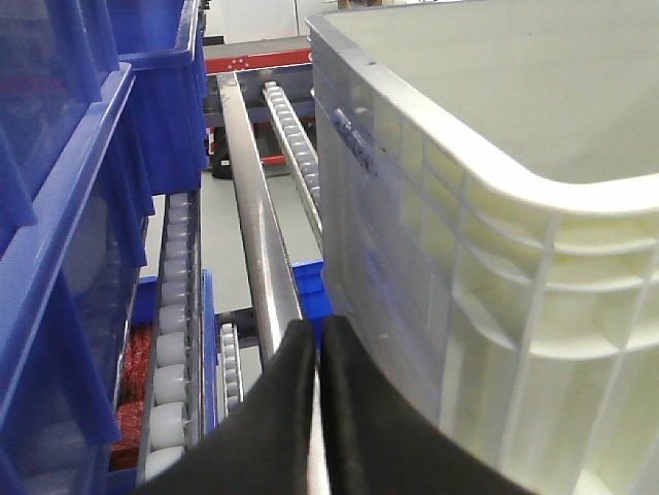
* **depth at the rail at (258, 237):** 499 mm
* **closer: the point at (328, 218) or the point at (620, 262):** the point at (620, 262)
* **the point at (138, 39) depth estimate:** 841 mm
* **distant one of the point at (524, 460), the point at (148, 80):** the point at (148, 80)
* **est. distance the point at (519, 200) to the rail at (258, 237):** 372 mm
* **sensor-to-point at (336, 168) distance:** 353 mm
